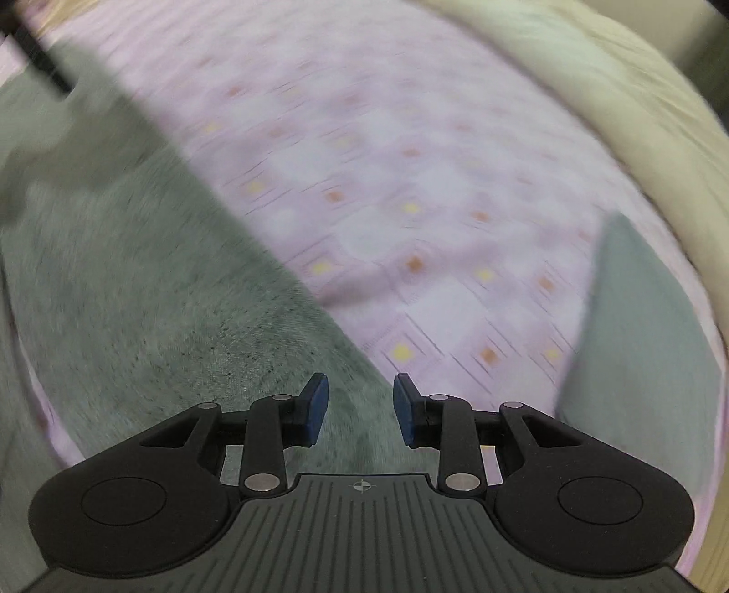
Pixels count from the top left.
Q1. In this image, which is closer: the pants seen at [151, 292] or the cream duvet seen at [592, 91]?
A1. The pants is the nearer one.

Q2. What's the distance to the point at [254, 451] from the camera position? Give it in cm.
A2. Close to 6.9 centimeters.

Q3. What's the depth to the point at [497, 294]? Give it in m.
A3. 0.220 meters or so.

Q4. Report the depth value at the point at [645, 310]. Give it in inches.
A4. Roughly 9.6 inches from the viewpoint.

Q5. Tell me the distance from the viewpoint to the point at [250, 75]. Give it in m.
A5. I'd say 0.254 meters.

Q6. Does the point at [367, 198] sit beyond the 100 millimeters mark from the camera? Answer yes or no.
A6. Yes

